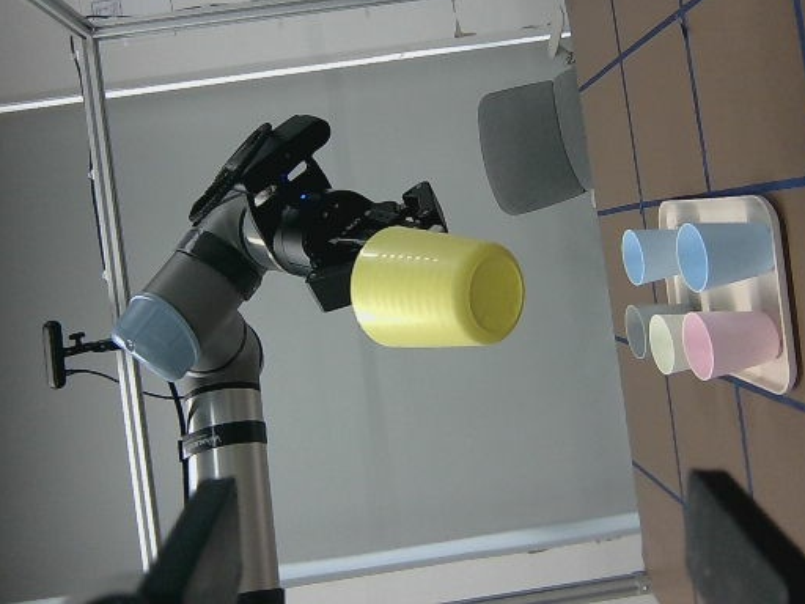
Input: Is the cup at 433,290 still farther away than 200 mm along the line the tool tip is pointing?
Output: yep
